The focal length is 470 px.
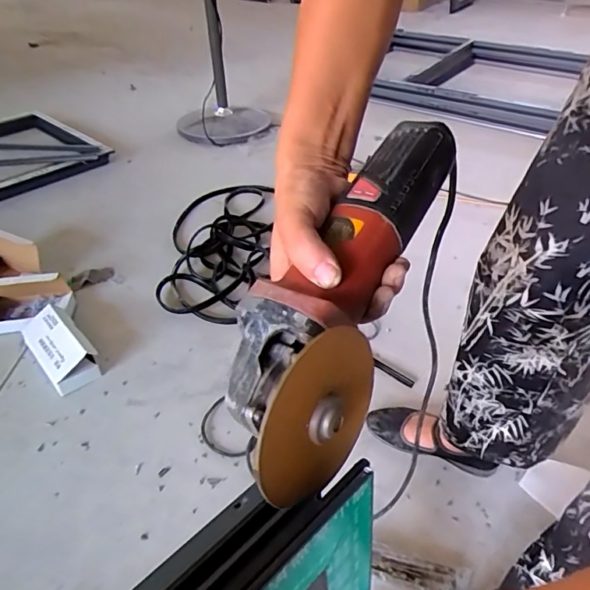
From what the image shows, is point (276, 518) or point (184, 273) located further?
point (184, 273)

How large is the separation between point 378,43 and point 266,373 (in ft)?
0.924

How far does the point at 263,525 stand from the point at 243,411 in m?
0.066

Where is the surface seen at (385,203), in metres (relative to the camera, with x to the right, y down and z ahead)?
(0.061, -0.062, 0.320)

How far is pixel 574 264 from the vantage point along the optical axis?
0.484 metres

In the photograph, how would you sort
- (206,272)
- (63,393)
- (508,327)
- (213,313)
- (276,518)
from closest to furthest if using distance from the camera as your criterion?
(276,518), (508,327), (63,393), (213,313), (206,272)

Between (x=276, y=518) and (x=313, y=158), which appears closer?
(x=276, y=518)

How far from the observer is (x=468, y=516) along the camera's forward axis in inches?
33.06

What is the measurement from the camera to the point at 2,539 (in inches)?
31.43

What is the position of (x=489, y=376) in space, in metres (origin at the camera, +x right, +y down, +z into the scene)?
(0.271, 0.113, 0.651)

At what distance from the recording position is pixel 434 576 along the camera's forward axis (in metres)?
0.740

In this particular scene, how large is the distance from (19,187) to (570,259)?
181.8 centimetres

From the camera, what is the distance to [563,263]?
19.15 inches

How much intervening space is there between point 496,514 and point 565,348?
1.337 feet

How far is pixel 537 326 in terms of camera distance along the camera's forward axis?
0.559m

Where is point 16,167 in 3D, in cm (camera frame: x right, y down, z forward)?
(-106.9, -48.7, 182.0)

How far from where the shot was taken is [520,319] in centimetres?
56.0

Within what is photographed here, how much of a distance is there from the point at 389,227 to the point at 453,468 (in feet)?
2.467

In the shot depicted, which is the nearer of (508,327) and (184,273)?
(508,327)

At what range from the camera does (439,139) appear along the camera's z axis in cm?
35.1

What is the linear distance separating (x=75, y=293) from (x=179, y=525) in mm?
744

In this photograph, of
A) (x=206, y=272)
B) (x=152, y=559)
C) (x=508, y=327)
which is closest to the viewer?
(x=508, y=327)

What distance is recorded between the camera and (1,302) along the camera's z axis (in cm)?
120.2
